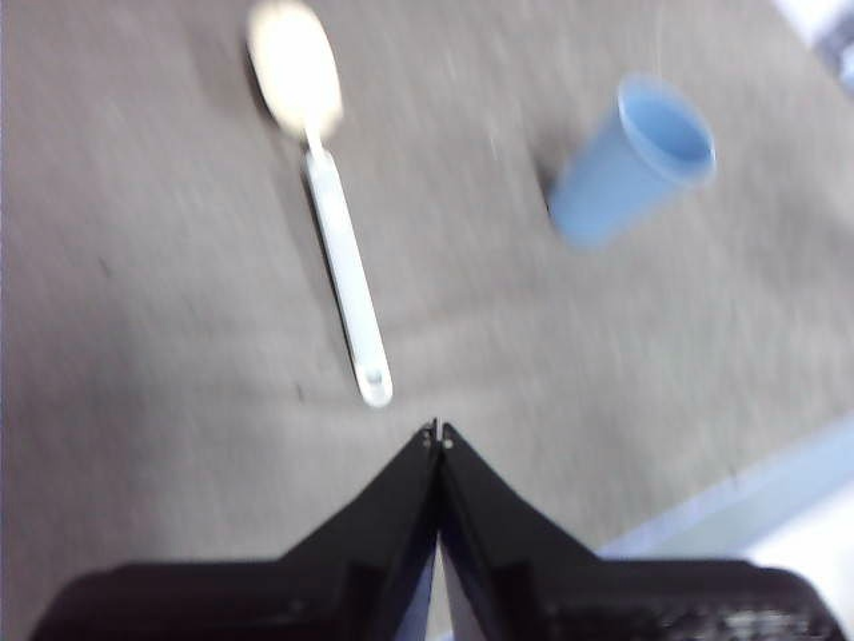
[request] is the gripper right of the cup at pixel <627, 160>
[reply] no
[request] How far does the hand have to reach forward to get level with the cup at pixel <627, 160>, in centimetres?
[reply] around 29.3 cm
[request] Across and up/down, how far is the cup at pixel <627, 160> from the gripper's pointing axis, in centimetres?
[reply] right: 12.4 cm, then up: 3.1 cm
